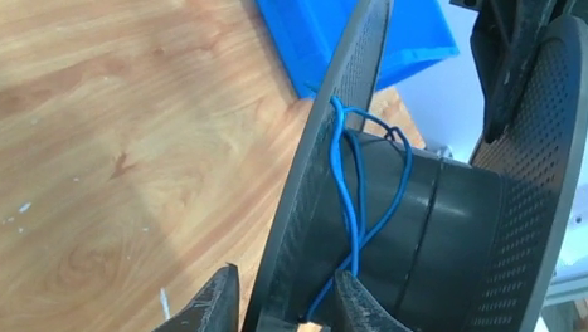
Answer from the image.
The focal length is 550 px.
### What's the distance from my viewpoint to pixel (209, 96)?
17.8 in

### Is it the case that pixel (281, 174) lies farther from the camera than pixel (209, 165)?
Yes

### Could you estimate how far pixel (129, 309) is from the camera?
12.5 in

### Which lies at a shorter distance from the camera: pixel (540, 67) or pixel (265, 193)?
Pixel (540, 67)

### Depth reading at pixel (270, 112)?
20.2 in

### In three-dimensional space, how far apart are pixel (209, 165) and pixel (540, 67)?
10.6 in

